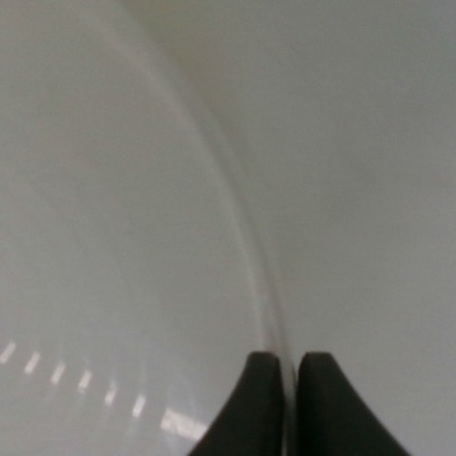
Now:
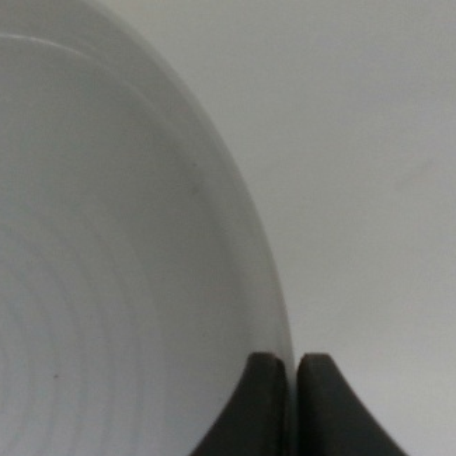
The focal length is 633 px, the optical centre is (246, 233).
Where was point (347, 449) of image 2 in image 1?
on the gripper
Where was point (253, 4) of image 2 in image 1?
out of view
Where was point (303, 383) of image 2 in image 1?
on the gripper
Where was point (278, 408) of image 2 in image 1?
on the gripper
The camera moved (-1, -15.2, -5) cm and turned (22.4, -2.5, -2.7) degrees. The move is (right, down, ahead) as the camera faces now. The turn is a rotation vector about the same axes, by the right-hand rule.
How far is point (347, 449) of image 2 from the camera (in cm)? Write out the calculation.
Match in image 1: it moves with the camera, so can't triangulate
Estimated depth: about 8.2 cm
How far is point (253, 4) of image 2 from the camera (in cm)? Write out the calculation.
Match in image 1: out of view, so can't triangulate
Estimated depth: about 24.9 cm
